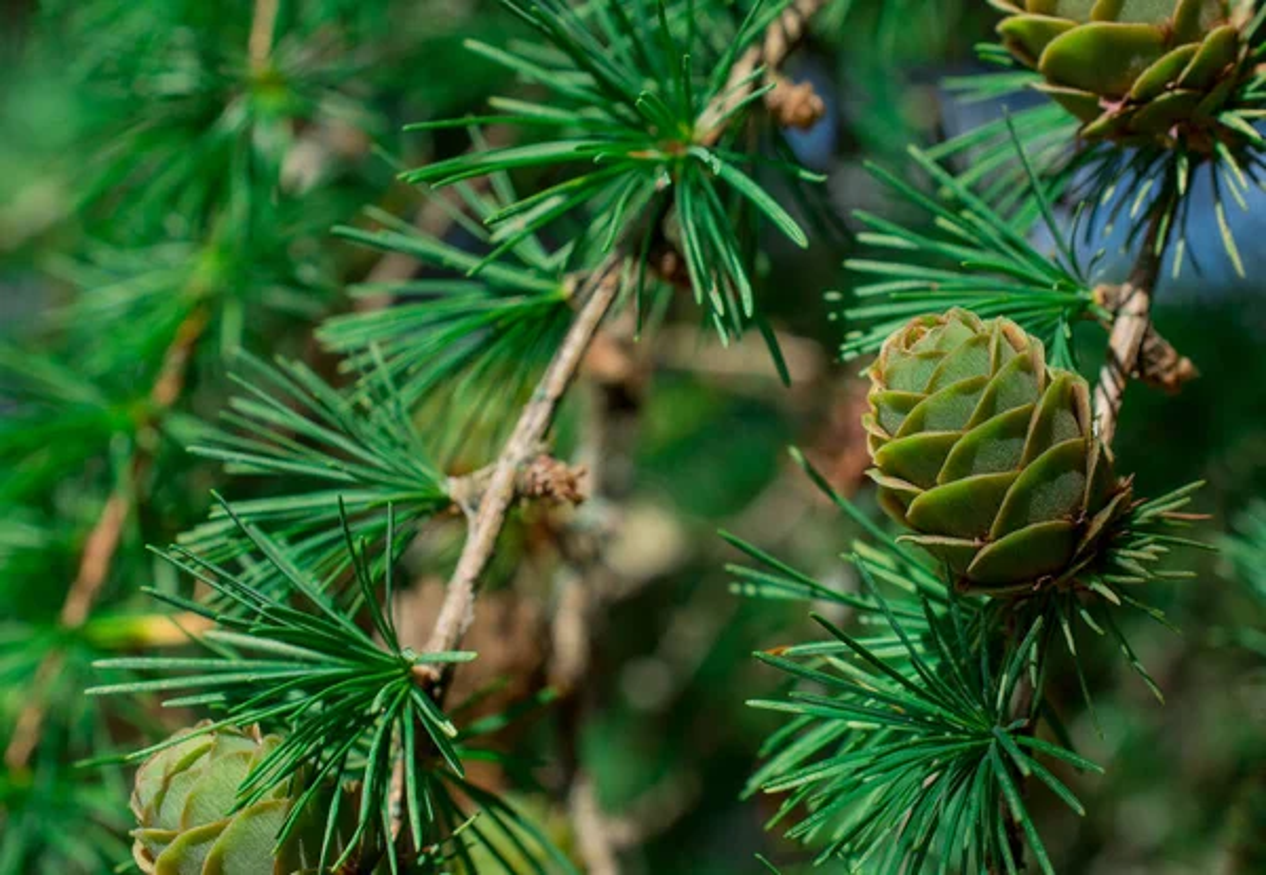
d(the thin twig at (520, 456), the green pine cone at (990, 454)):
0.052 m
farther target (the green pine cone at (990, 454), the thin twig at (520, 456)):
The thin twig
sensor-to-dry brown twig at (1138, 334) distance:
0.180 m
the green pine cone at (990, 454) real width:
0.021 m
